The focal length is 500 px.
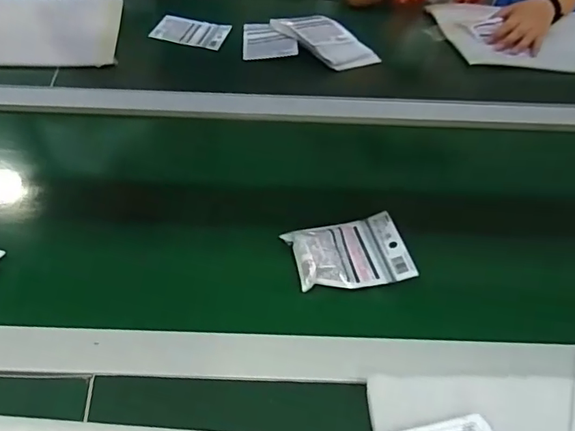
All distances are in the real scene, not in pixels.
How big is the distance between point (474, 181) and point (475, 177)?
0.39 inches

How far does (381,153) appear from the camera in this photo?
1.322 meters

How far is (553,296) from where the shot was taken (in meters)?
1.041

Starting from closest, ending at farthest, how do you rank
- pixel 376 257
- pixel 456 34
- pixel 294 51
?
pixel 376 257
pixel 294 51
pixel 456 34

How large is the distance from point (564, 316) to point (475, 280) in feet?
0.582

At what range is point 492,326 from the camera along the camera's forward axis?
1.101m

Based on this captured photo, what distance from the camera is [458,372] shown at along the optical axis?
50.6cm

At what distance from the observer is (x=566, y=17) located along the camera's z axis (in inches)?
45.67

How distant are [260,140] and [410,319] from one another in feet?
2.004

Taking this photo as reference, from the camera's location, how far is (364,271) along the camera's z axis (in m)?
0.601

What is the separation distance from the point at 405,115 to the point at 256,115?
0.259 m

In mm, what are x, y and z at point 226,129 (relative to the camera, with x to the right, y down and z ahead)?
(-179, -241, 1402)

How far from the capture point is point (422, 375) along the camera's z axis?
50.2cm

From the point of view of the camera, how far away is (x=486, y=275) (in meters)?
1.138

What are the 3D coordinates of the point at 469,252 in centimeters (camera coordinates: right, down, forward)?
(38.2, 8.4, 118.0)

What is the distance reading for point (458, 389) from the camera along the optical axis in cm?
49.6

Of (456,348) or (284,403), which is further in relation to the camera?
(456,348)

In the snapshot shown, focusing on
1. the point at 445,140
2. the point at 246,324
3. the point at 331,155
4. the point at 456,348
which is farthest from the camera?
the point at 331,155

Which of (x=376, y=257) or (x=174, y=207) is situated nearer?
(x=376, y=257)

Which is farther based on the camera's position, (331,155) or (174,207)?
(331,155)

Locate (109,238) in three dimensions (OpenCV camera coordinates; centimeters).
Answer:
(-30.8, 4.0, 81.0)

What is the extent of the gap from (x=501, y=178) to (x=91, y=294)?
2.886 feet

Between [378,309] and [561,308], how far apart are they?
37.1 centimetres
